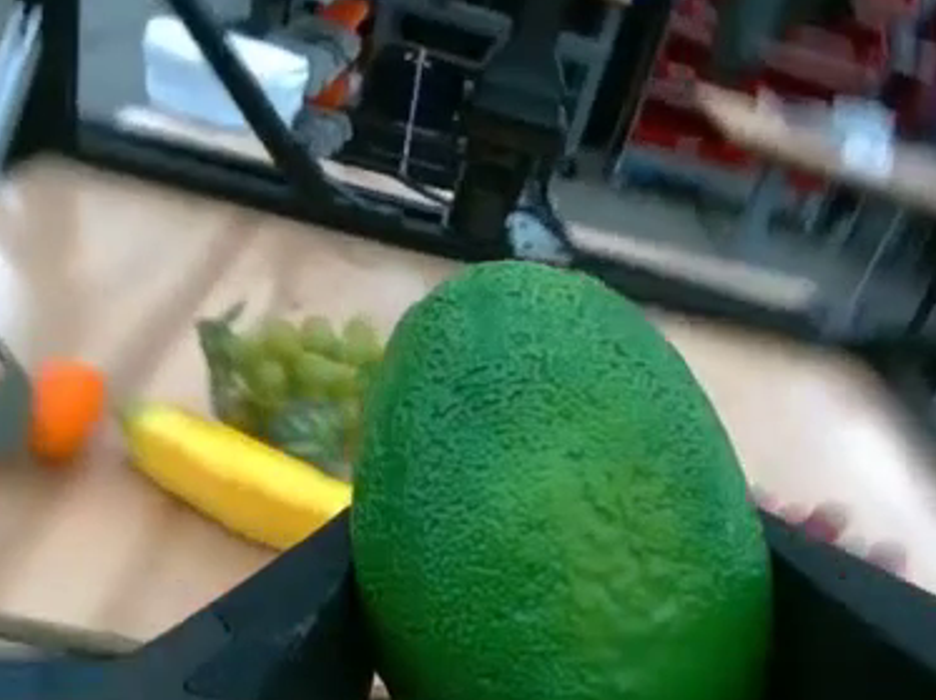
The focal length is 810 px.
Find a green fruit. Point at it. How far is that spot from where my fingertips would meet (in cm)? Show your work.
Where the fingertips would meet: pixel (546, 532), depth: about 10.9 cm
Green fruit: pixel (560, 563), depth: about 7.5 cm
Ahead = object depth - fingertip depth = 7.5 - 10.9 = -3.4 cm
Right of the fingertips: about -0.2 cm
Down from the fingertips: about -0.3 cm
Total distance = sqrt(ahead^2 + right^2 + down^2) = sqrt((-3.4)^2 + (-0.2)^2 + (-0.3)^2) = 3.4 cm
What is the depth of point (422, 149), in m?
3.515
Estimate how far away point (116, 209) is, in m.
0.595
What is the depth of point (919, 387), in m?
0.691
